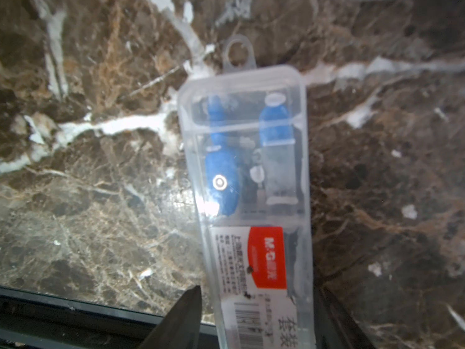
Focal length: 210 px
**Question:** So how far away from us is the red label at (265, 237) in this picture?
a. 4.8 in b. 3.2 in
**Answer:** b. 3.2 in

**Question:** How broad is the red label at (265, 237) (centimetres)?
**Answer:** 1.5 cm.

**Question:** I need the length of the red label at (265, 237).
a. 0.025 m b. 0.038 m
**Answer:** a. 0.025 m

